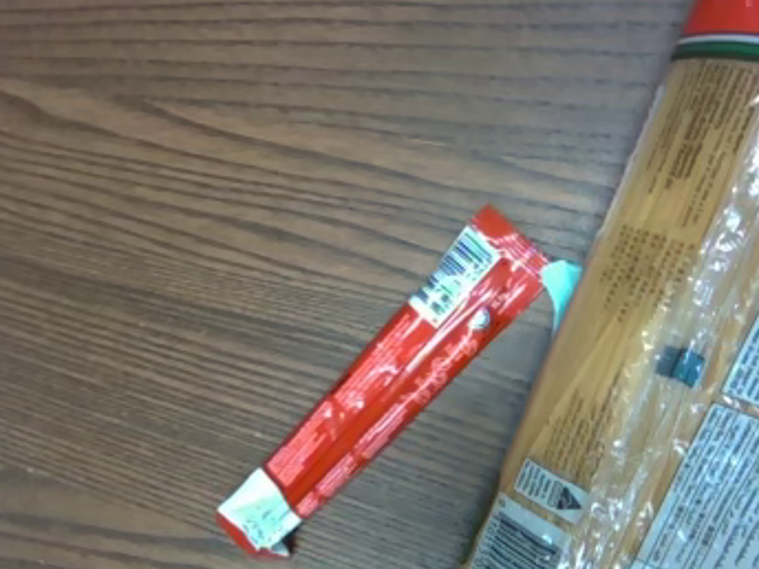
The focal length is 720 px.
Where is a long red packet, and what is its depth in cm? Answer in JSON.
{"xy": [484, 287], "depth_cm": 23.9}
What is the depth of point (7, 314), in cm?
30.8
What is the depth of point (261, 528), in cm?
27.3
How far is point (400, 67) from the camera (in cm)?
24.8
